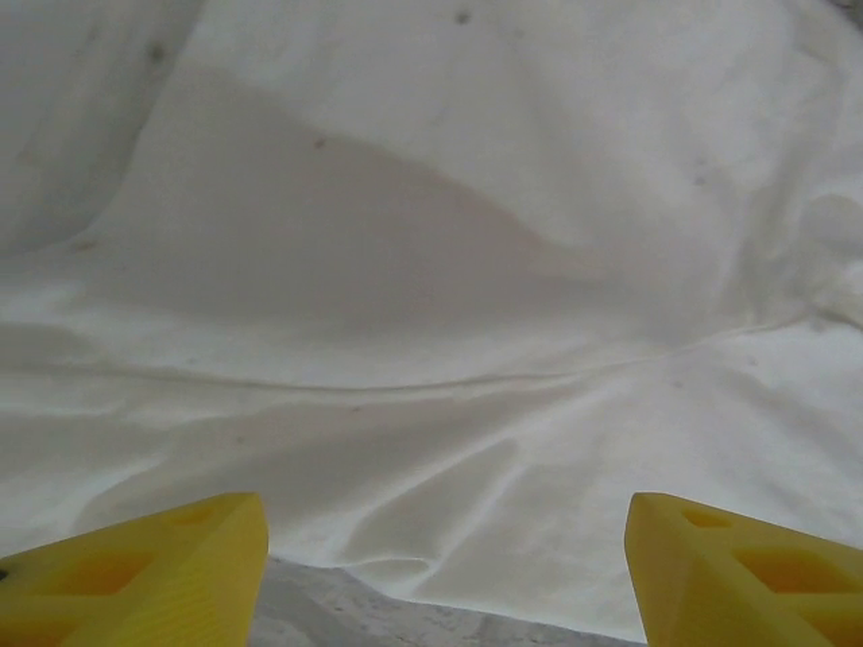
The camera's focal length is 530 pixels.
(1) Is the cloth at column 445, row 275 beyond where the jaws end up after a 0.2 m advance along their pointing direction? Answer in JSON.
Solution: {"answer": false}
